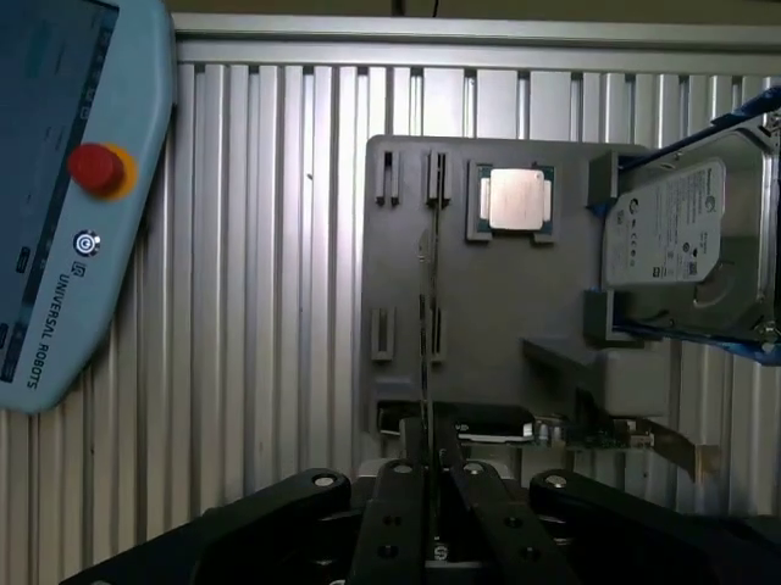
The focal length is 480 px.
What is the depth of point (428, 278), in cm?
34.8
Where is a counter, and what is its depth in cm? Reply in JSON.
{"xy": [270, 306], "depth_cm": 35.4}
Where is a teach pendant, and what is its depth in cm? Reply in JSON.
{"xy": [72, 183], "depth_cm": 31.5}
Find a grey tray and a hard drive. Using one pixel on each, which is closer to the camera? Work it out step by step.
Grey tray: at (513, 322), depth ~ 34.9 cm
Hard drive: at (670, 244), depth ~ 26.5 cm
Depths: 26.5 < 34.9
Answer: hard drive
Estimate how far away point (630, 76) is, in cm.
35.7
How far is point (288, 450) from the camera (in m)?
0.355
